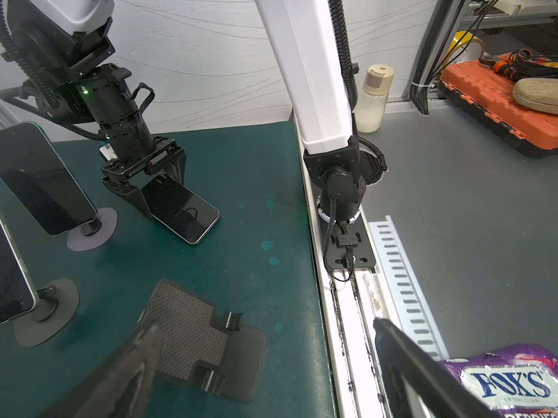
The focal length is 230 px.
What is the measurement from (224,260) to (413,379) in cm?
31.1

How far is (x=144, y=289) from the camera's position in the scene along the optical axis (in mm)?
336

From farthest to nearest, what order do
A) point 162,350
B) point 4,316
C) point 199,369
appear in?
point 4,316 → point 199,369 → point 162,350

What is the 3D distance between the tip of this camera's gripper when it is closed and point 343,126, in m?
0.201

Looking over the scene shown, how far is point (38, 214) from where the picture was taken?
1.030 ft

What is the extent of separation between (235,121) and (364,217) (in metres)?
0.400

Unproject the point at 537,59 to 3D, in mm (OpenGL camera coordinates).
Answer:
(504, 274, -478)

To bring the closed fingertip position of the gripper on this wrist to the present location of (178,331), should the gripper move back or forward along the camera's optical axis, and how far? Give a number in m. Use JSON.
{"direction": "forward", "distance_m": 0.116}

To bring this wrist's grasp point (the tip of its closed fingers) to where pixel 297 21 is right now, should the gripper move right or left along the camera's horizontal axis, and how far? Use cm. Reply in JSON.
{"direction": "right", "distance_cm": 1.9}

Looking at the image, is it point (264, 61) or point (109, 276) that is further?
point (264, 61)

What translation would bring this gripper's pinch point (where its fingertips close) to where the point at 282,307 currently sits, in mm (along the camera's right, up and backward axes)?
(9, -76, -224)

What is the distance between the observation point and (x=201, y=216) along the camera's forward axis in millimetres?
404

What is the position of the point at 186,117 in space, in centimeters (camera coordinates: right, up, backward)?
(-23.9, 21.9, -58.3)

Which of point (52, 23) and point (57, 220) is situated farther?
point (57, 220)

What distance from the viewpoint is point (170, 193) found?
1.421ft

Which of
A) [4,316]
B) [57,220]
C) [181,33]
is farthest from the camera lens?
[181,33]

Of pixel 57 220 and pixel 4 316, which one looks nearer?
pixel 4 316

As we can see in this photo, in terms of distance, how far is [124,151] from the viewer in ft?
0.987

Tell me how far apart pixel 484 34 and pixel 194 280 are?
110.8 cm

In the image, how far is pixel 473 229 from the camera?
0.379 m

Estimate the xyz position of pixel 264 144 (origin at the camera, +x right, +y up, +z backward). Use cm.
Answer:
(-3.3, 13.4, -51.3)

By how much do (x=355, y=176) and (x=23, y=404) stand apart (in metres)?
0.462

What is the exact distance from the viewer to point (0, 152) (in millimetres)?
275

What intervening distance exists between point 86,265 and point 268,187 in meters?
0.323

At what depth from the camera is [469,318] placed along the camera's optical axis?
30.7cm

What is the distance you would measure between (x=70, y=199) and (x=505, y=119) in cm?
76.8

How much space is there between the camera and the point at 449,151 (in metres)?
0.479
